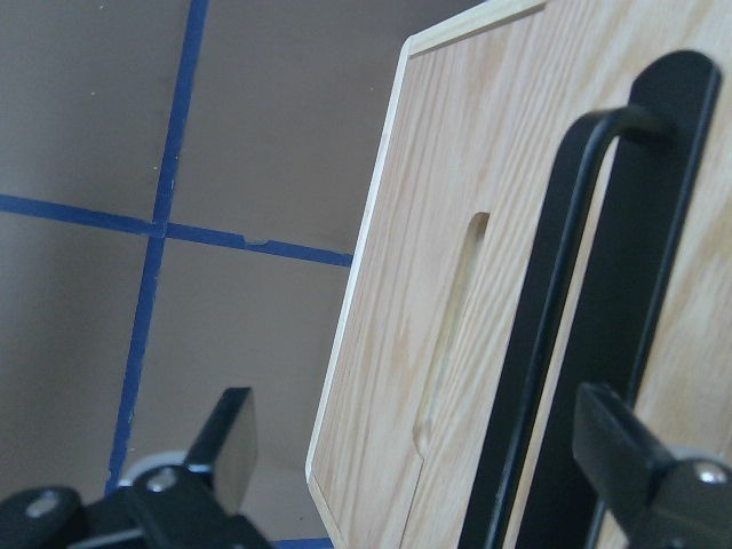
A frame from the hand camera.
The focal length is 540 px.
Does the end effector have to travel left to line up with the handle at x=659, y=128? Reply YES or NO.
NO
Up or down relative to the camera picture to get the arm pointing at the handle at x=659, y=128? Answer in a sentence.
To face the handle at x=659, y=128 head-on, the arm should shift in its camera frame up.
